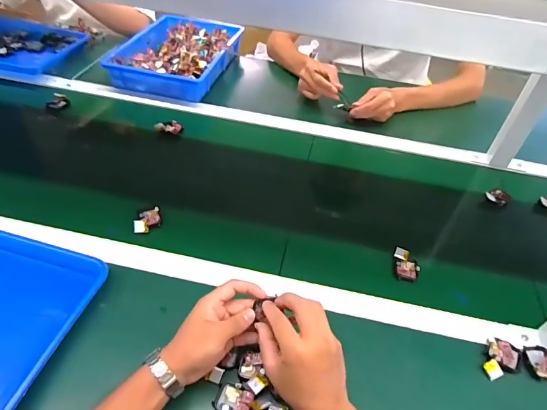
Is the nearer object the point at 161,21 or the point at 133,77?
the point at 133,77

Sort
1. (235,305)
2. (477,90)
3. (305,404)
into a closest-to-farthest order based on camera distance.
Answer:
(305,404)
(235,305)
(477,90)

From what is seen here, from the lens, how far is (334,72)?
89.8 cm

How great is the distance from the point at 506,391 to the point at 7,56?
1.207 metres

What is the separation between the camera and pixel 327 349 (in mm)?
397

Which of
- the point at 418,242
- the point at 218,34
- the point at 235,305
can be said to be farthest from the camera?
the point at 418,242

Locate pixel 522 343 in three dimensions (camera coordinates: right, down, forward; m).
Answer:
(0.345, 0.192, 0.525)

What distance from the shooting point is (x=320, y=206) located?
139.4 cm

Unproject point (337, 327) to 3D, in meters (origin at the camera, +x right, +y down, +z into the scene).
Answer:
(0.096, 0.184, 0.572)

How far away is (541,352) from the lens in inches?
20.29

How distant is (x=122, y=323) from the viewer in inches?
21.54

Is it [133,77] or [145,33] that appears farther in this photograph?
[145,33]

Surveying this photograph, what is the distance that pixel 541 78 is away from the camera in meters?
0.690

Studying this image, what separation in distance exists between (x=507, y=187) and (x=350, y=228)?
2.051 ft

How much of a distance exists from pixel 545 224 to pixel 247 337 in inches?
25.61

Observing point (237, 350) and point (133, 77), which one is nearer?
point (237, 350)

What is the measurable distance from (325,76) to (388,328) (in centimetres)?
57.7

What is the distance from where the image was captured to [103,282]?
0.540 m

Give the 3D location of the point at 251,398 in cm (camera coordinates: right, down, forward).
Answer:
(-2.6, 23.1, 45.6)

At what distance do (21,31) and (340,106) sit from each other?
836 mm

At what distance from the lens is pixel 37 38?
3.393 ft

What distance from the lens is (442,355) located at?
0.527 meters

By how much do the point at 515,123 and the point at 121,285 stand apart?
765mm
